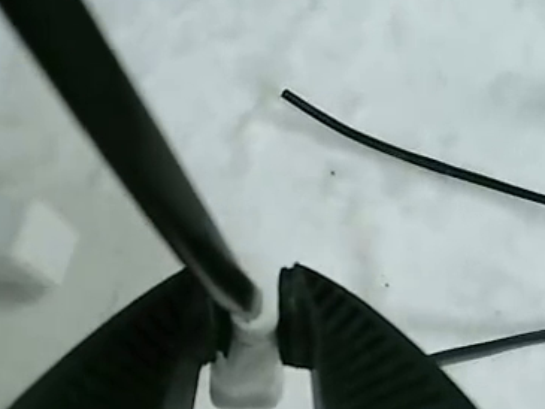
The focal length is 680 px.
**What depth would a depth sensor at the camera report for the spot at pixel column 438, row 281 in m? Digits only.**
0.218

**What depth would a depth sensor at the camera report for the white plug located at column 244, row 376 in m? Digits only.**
0.131

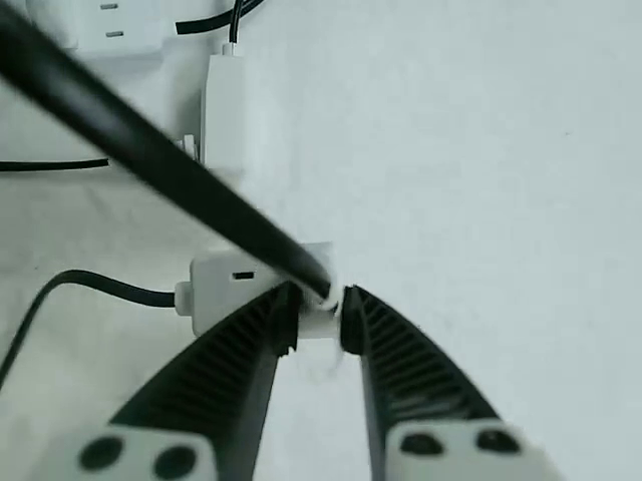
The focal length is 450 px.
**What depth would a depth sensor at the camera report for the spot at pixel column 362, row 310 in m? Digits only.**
0.119

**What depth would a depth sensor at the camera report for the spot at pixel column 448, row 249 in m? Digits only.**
0.235

